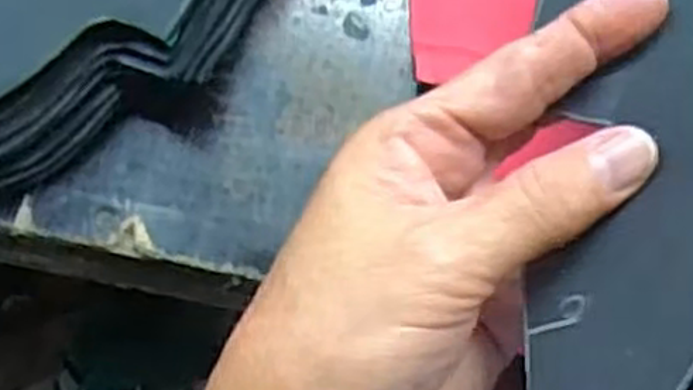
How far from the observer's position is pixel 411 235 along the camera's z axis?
22.7cm

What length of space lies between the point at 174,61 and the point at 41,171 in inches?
2.36

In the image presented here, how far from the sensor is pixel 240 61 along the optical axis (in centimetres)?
36.1

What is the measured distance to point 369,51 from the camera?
35.7cm

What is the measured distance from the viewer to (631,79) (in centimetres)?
25.6

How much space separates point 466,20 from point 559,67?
0.087 meters

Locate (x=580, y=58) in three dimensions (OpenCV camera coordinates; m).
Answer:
(0.061, -0.036, 0.258)

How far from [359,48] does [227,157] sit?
59 millimetres

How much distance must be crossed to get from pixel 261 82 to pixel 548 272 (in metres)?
0.152

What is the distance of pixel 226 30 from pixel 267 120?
3.3 centimetres

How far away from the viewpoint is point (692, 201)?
0.219m

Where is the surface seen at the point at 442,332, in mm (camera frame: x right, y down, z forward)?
(22, 31, 226)

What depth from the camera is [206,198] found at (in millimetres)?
349

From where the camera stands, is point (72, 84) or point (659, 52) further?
point (72, 84)

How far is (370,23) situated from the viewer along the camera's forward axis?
36.0 centimetres

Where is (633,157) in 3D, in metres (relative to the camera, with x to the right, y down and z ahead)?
(0.067, -0.009, 0.231)

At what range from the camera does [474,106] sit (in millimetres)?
253

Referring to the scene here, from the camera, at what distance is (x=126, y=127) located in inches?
14.15

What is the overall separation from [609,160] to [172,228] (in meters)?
0.165
